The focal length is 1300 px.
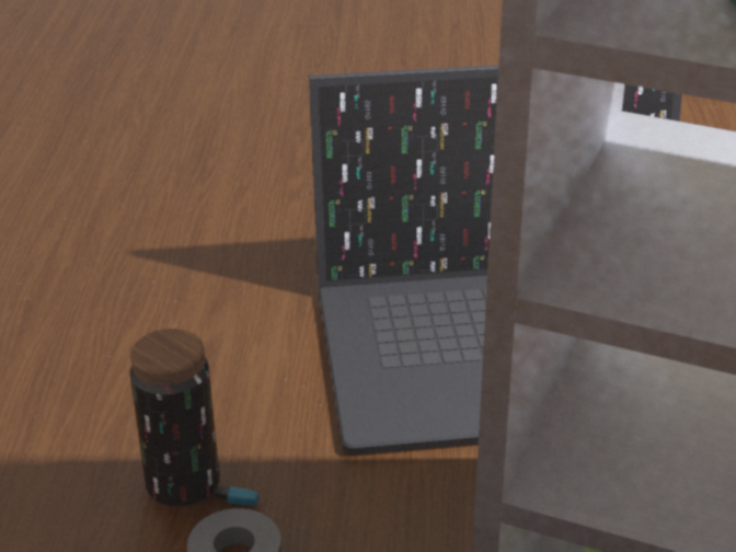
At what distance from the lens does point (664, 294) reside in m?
0.73

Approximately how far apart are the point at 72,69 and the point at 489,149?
71.9 cm

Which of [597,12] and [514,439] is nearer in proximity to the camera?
[597,12]

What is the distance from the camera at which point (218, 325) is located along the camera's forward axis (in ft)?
4.14

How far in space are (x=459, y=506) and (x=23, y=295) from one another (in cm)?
51.5

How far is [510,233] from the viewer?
0.70 metres

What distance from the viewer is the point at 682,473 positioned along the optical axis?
83.4 centimetres

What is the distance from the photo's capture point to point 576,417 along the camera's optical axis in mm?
880

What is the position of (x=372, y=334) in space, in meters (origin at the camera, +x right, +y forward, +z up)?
(0.005, 1.229, -0.055)

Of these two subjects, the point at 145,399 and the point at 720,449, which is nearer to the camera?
the point at 720,449

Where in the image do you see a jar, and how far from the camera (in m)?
[174, 416], 1.000 m

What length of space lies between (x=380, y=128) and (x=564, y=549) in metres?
0.44

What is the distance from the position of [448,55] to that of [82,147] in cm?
51.5

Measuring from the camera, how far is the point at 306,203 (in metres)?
1.45

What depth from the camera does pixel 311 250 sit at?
137.1 centimetres

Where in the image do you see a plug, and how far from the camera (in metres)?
(237, 495), 1.055 metres

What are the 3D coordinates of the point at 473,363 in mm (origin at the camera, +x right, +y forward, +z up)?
(97, 1192, -80)

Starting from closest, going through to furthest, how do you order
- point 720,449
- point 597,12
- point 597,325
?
point 597,12 < point 597,325 < point 720,449

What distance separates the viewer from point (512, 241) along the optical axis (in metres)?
0.70
